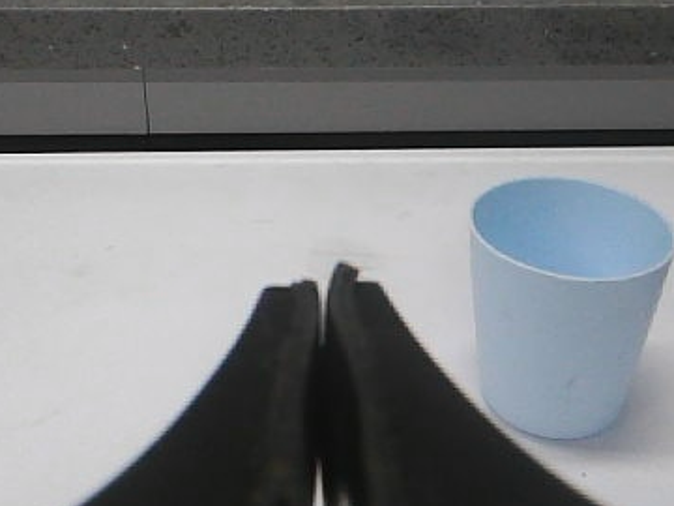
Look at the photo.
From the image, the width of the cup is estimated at 0.07m.
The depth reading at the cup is 0.33m.
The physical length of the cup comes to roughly 0.10m.
